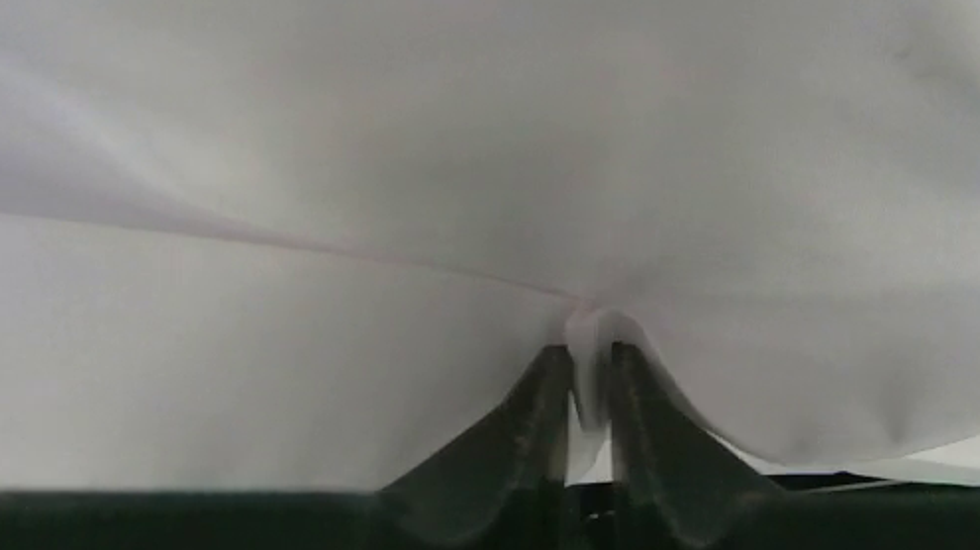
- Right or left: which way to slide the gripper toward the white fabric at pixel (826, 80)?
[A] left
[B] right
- [B] right
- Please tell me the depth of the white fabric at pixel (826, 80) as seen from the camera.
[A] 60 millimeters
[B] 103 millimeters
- [B] 103 millimeters
